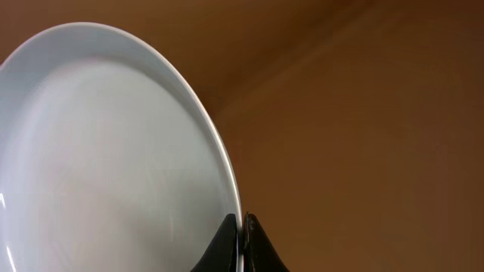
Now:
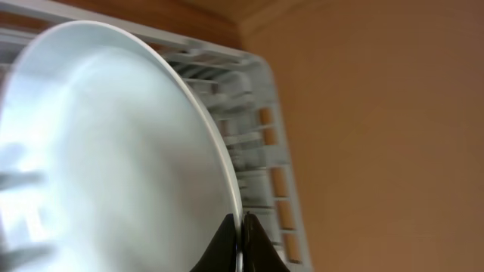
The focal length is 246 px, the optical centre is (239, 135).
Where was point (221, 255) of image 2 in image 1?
on the gripper
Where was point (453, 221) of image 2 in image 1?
out of view
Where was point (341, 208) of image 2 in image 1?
out of view
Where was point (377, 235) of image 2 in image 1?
out of view
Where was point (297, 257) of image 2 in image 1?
out of view
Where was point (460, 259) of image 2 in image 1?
out of view
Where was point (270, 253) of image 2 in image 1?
on the gripper
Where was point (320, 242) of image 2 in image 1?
out of view
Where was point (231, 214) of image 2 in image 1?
on the gripper
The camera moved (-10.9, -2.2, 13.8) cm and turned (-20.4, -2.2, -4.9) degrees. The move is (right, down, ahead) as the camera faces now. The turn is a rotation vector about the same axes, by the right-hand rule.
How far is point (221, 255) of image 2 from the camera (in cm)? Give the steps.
In image 1: it moves with the camera, so can't triangulate
Depth ≈ 6.2 cm
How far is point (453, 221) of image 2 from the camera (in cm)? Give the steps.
In image 1: out of view, so can't triangulate
Depth ≈ 32.3 cm
